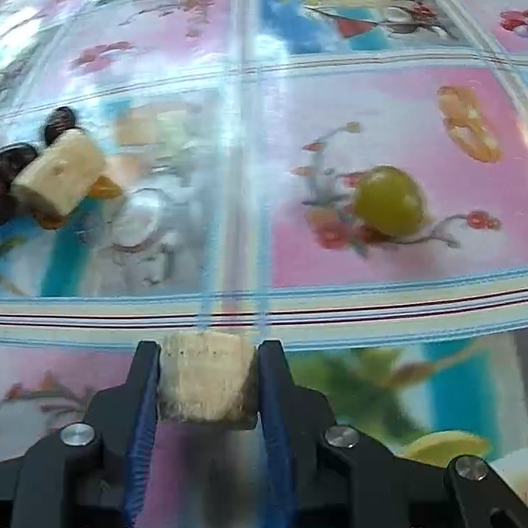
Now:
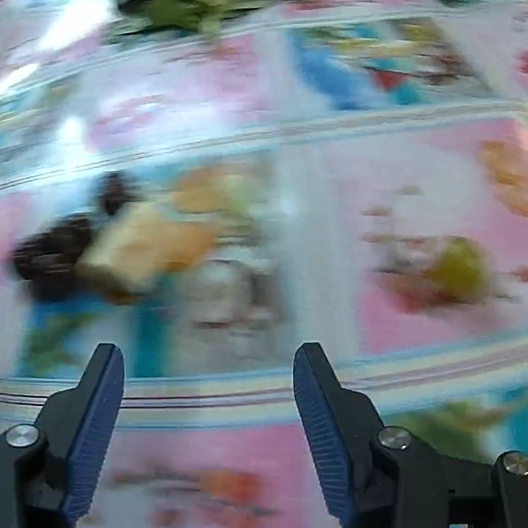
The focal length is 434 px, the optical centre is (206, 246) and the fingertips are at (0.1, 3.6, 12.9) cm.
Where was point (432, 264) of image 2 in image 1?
[358, 197]
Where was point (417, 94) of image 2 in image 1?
[381, 41]
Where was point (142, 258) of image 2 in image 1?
[61, 180]
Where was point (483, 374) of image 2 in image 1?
[406, 322]
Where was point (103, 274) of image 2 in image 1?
[28, 196]
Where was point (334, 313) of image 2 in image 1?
[247, 243]
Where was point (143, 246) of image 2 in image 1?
[63, 168]
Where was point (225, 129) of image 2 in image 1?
[179, 70]
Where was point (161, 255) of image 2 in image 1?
[83, 179]
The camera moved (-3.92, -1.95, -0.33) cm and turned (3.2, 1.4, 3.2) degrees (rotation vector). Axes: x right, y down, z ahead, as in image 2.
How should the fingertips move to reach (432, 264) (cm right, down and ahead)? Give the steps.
Same point in image 1: (358, 197)
Lens distortion: too large to triangulate
Depth by eye ≈ 16.6 cm
Right of the camera ≈ 9.6 cm
Down from the camera ≈ 0.8 cm
Offset = (right, down, depth) - fingertips = (9.6, 0.8, 16.6) - (0.1, 3.6, 12.9) = (9.5, -2.8, 3.7) cm
Between the fingers? no
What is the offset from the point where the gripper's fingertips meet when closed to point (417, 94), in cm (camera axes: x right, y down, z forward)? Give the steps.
Same point in image 1: (381, 41)
Lens distortion: too large to triangulate
Depth by eye ≈ 23.0 cm
Right of the camera ≈ 12.9 cm
Down from the camera ≈ -9.2 cm
Offset = (right, down, depth) - fingertips = (12.9, -9.2, 23.0) - (0.1, 3.6, 12.9) = (12.8, -12.8, 10.1) cm
Between the fingers? no
